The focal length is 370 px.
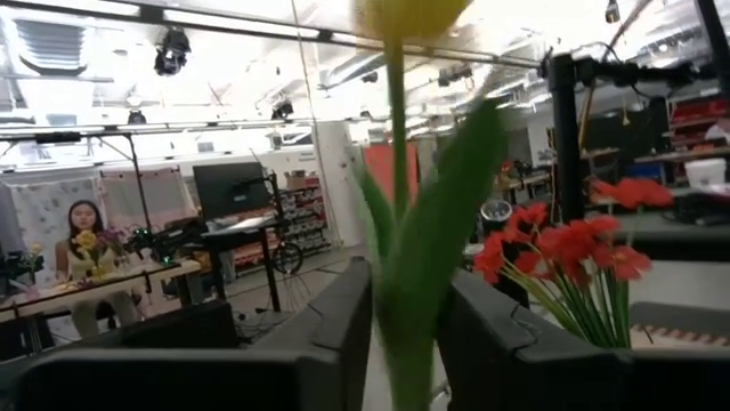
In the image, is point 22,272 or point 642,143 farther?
point 642,143

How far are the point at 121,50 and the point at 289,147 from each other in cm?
221.3

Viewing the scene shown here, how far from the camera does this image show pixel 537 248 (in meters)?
0.315

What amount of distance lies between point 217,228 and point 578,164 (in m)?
2.968

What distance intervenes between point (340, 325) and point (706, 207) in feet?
3.016

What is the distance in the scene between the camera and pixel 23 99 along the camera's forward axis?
12.443 ft

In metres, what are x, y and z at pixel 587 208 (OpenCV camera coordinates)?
(0.515, -0.001, 0.860)

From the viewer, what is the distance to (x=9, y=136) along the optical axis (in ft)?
11.219

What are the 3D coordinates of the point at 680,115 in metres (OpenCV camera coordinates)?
(3.957, -1.179, 4.630)

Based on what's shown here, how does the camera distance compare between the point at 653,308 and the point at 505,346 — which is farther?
the point at 653,308

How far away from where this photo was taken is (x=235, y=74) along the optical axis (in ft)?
15.226

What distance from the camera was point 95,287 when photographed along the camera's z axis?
7.334 ft

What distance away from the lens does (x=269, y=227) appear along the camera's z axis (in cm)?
320.4

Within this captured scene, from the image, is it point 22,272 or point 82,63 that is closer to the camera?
point 22,272

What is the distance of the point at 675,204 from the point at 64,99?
5168mm

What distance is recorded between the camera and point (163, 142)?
454.6 cm

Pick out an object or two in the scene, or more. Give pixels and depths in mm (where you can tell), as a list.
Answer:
- desk (112,283): 2265 mm
- yellow flower (398,171)

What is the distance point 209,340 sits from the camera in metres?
2.315
